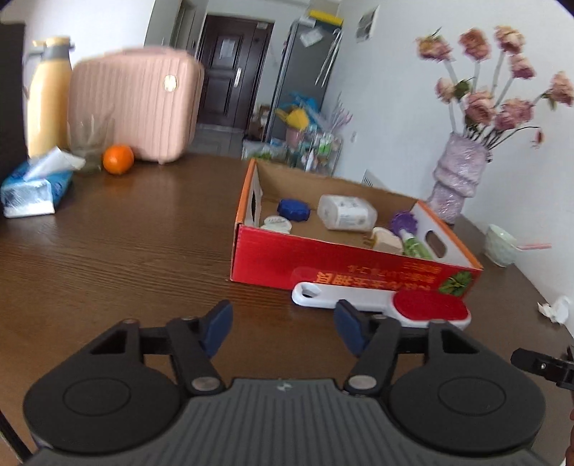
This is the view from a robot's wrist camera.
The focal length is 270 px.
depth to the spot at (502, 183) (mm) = 618
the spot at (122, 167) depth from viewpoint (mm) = 419
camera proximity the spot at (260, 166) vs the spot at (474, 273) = spot at (474, 273)
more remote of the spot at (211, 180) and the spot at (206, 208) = spot at (211, 180)
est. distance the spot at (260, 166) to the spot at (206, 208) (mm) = 115
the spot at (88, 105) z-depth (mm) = 390
